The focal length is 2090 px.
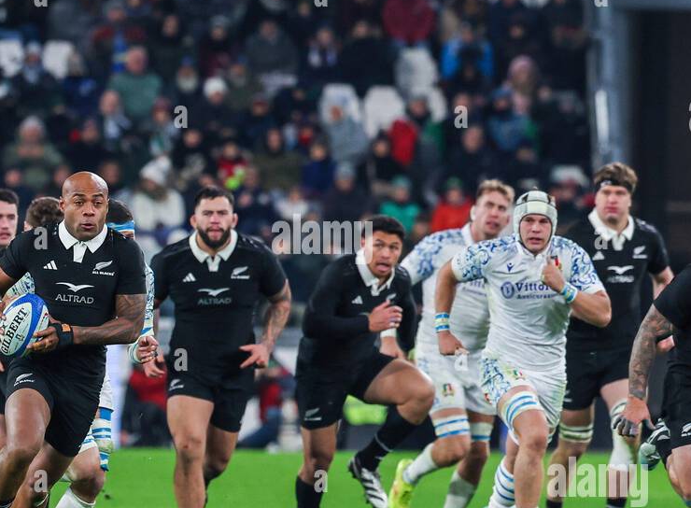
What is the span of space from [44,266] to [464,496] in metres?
4.69

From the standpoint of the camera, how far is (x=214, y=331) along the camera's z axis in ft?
46.8

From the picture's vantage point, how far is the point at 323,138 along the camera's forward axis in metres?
26.4

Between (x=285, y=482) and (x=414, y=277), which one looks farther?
(x=285, y=482)

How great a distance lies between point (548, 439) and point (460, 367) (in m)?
1.96

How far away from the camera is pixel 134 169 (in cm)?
2551

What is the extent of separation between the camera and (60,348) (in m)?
11.3

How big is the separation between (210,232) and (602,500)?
7.60 metres

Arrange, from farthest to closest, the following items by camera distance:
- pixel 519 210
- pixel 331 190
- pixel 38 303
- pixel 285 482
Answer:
pixel 331 190 → pixel 285 482 → pixel 519 210 → pixel 38 303

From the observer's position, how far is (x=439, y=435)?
49.5 ft

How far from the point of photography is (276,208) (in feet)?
82.2

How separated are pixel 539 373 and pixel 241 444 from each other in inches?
456

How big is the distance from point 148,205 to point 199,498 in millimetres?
11434

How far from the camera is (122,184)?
25.5m

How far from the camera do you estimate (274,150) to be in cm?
2582

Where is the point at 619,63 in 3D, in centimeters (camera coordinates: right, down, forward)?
(391, -271, 2993)

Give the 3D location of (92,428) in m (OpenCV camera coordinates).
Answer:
(-1.55, 1.07, 12.83)

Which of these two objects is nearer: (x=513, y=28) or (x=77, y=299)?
(x=77, y=299)

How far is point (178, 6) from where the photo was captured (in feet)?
93.1

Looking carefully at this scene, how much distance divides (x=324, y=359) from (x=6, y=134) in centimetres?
1179

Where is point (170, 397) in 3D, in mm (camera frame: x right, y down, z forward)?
(-1183, 969, 14124)

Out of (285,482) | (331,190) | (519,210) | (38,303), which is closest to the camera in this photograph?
(38,303)
